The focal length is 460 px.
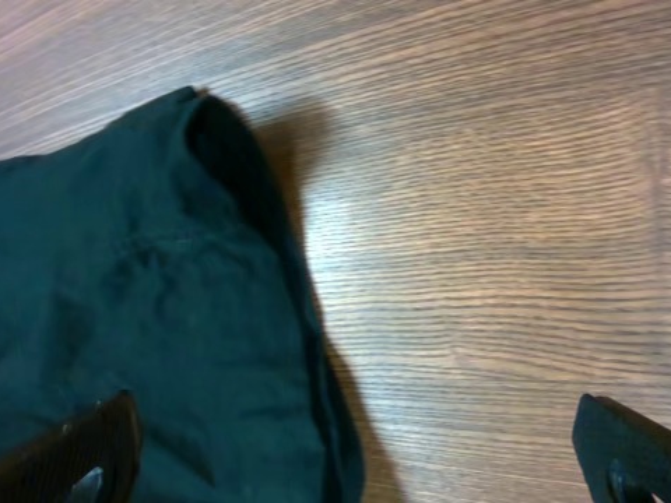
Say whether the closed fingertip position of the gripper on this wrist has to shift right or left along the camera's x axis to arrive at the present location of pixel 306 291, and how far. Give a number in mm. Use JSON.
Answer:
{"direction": "left", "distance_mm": 20}

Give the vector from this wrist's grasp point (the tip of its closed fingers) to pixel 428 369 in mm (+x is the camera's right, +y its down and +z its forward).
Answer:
(34, 16, 98)

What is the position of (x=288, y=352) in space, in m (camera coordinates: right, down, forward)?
(-0.022, 0.048, 0.218)

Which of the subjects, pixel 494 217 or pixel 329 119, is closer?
pixel 494 217

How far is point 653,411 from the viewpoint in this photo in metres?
0.155

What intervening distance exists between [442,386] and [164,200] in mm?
159

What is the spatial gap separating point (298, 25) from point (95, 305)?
192 mm

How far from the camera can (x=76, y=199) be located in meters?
0.260

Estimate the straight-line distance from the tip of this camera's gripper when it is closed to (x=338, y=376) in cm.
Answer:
12.2

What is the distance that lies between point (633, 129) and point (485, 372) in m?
0.106

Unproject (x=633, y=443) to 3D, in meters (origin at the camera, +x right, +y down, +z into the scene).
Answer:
(0.050, 0.032, 0.072)

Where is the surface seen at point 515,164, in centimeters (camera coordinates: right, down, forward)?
(6.7, -3.3, 16.5)

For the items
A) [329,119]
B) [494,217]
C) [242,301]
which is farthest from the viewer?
[242,301]

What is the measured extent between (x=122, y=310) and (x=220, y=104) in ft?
0.424

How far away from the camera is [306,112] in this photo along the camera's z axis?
202mm

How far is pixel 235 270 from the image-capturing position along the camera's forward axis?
8.83 inches

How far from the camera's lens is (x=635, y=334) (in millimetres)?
155

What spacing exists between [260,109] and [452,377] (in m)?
0.148

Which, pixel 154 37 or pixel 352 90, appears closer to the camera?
pixel 352 90

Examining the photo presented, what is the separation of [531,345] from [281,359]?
114mm

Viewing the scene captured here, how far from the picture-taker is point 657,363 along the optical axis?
0.153 meters

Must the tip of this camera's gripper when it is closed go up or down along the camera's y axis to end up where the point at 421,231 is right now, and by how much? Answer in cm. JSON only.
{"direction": "up", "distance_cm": 4.3}

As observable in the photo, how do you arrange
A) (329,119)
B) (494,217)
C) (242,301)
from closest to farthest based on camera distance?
(494,217) → (329,119) → (242,301)

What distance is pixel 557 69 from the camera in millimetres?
155

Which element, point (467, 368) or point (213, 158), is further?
point (213, 158)

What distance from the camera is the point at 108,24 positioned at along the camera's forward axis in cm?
24.9

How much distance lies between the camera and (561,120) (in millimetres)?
156
